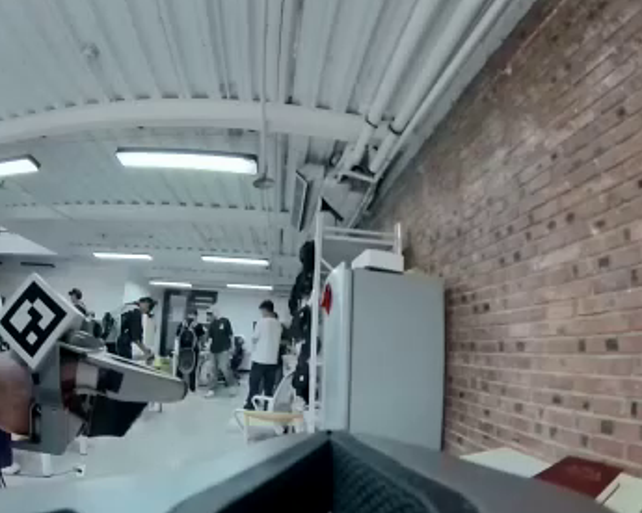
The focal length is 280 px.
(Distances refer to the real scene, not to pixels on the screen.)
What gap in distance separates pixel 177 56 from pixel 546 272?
8.124ft

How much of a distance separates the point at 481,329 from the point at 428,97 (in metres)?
1.31

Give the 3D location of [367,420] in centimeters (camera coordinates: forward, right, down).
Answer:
(111.6, 20.6, 73.8)

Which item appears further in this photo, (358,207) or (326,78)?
(358,207)

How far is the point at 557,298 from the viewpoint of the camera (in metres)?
0.76

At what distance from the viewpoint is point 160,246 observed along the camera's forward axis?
4263 mm

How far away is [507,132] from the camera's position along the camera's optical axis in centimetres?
107.6

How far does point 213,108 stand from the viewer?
6.706 feet

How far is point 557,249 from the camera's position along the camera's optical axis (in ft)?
2.57

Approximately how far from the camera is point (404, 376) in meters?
1.20

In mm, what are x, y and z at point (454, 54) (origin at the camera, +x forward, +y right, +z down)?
(1258, 688, -1095)

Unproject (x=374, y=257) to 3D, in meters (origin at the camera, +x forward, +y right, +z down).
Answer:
(1.320, 0.257, 0.002)

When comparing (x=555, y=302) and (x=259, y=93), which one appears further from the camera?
(x=259, y=93)

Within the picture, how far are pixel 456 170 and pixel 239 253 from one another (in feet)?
11.45

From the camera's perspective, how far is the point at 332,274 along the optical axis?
1466 millimetres

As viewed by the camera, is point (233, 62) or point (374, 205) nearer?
point (233, 62)

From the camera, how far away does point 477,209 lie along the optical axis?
1.26 meters

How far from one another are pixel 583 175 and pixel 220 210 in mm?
3946

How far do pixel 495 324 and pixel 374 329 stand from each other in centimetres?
53.6

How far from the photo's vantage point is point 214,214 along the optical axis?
3.88 meters

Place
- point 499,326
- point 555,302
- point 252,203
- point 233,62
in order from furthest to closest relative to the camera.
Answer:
point 252,203 → point 233,62 → point 499,326 → point 555,302

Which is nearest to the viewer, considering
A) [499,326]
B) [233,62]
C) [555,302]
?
[555,302]

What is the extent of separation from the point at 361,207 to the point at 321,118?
101.7 cm
